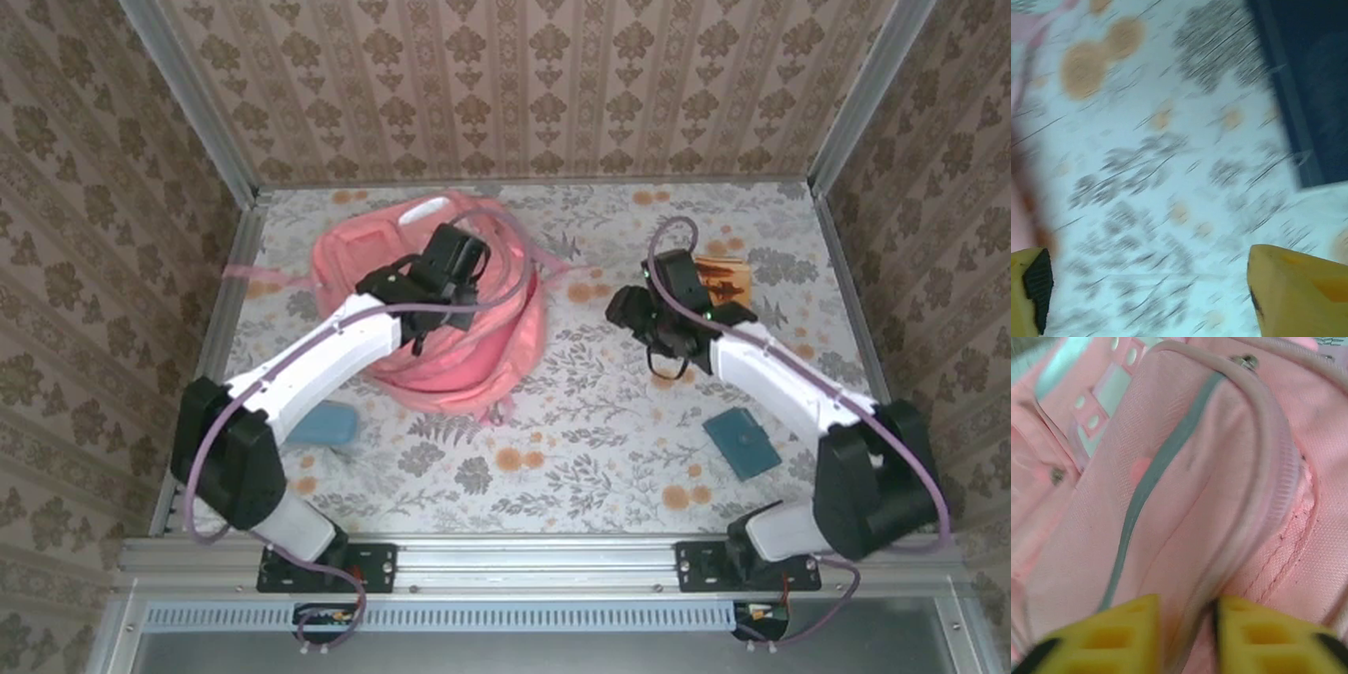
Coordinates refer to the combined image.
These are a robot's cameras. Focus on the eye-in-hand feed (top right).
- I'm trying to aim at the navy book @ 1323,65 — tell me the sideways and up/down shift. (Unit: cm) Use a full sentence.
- To line the gripper up with the navy book @ 1323,65, it should move 9.4 cm to the right and 3.6 cm up.
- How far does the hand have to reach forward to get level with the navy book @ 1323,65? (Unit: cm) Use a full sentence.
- The approach depth from the fingertips to the navy book @ 1323,65 is about 9.8 cm.
